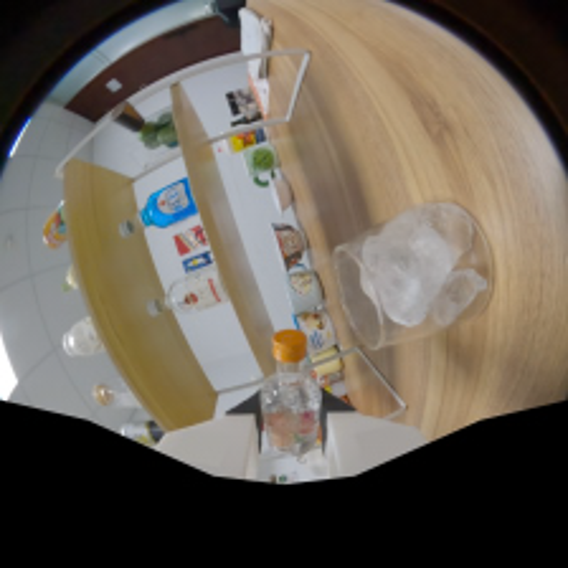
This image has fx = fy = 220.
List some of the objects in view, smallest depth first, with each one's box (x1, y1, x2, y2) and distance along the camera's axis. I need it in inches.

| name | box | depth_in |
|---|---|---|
| ice cube | [431, 269, 487, 327] | 3.4 |
| clear plastic cup | [332, 203, 492, 350] | 3.5 |
| ice cube | [363, 210, 454, 327] | 3.6 |
| ice cube | [421, 203, 474, 266] | 3.6 |
| green potted plant | [139, 112, 178, 150] | 5.8 |
| blue bottle | [119, 178, 198, 236] | 6.9 |
| clear glass bottle | [147, 269, 228, 317] | 7.7 |
| clear glass bottle | [119, 421, 165, 446] | 9.4 |

